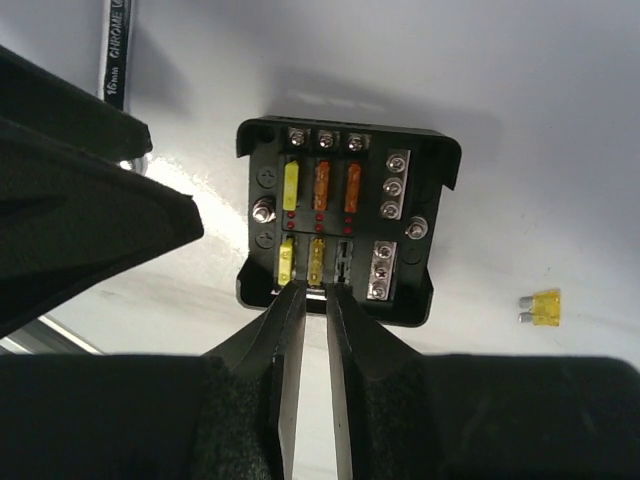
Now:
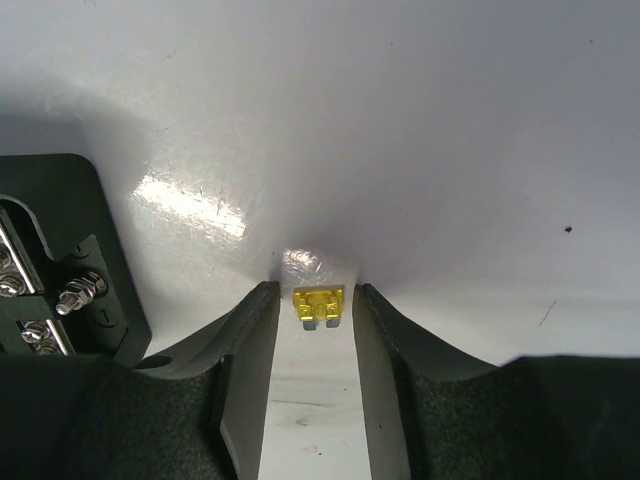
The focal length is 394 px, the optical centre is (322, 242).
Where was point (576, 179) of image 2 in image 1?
out of view
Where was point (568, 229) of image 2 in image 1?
out of view
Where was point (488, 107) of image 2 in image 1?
out of view
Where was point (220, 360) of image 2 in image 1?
on the gripper
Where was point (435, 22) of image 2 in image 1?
out of view
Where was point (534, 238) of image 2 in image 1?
out of view
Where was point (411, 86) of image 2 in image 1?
out of view
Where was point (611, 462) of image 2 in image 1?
on the gripper
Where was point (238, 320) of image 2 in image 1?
on the gripper
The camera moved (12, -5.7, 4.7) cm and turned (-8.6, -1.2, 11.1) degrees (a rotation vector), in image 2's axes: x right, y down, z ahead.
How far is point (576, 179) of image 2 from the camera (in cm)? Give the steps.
In image 1: out of view, so can't triangulate
Estimated depth: about 12.9 cm
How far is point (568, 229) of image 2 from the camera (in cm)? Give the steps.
In image 1: out of view, so can't triangulate
Estimated depth: about 13.9 cm
